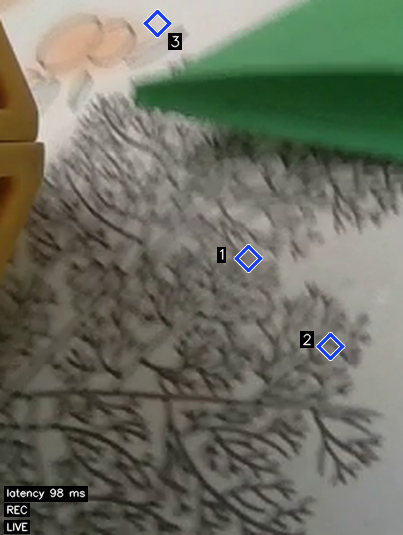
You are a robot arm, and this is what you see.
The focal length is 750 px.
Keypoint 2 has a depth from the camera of eight centimetres.
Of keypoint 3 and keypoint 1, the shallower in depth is keypoint 1.
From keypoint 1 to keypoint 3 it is five centimetres.
